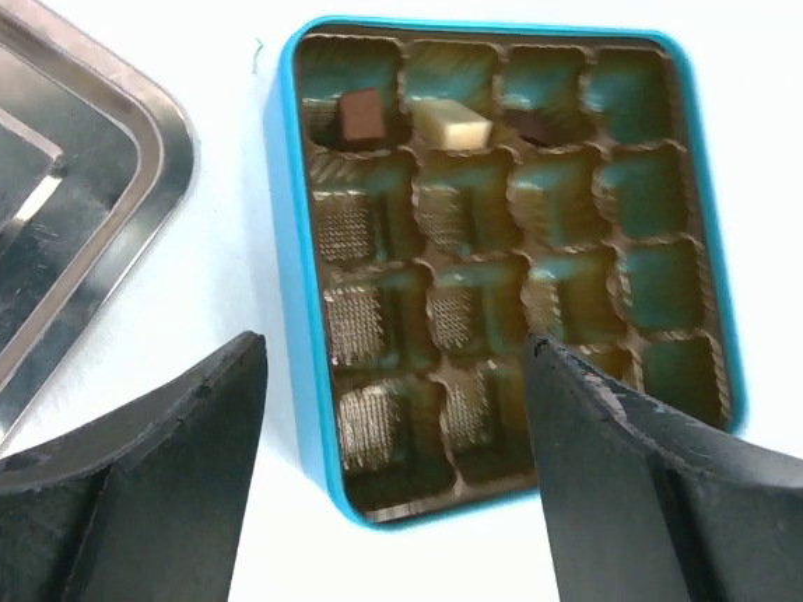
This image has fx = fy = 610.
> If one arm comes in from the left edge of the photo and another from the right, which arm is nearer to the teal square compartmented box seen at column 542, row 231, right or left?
right
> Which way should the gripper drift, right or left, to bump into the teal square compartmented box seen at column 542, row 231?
right
